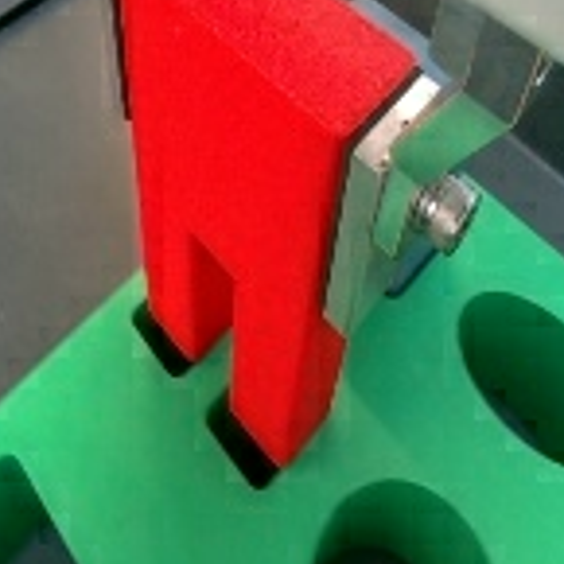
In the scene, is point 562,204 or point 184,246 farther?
point 562,204

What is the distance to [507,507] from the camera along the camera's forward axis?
0.606 feet

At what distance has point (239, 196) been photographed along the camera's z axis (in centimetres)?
13.7

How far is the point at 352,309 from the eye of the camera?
13.2cm

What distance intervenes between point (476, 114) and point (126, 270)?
203mm

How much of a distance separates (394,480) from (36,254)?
0.18m

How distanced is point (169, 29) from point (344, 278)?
54 mm

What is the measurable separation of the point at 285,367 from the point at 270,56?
6.2 centimetres

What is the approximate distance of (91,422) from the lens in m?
0.19

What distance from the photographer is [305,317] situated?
140 millimetres

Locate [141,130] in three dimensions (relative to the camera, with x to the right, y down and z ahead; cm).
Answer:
(-3.6, -2.9, 15.4)

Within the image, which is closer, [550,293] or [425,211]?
[425,211]

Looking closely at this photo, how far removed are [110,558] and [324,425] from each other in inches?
2.82

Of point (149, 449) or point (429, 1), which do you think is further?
point (429, 1)

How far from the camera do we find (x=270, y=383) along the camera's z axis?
16.5 centimetres

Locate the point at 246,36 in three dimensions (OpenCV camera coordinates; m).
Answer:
(-0.007, -0.036, 0.118)

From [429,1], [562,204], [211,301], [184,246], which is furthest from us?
[429,1]

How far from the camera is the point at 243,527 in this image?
0.582ft

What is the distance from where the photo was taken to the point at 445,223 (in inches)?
4.38

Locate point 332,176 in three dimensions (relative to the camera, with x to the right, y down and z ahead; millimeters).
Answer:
(9, -15, 114)

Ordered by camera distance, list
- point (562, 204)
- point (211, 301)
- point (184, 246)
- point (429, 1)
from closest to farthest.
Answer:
point (184, 246) < point (211, 301) < point (562, 204) < point (429, 1)

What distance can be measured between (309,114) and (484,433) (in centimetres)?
11.7

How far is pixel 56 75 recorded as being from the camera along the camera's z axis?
32.9 centimetres
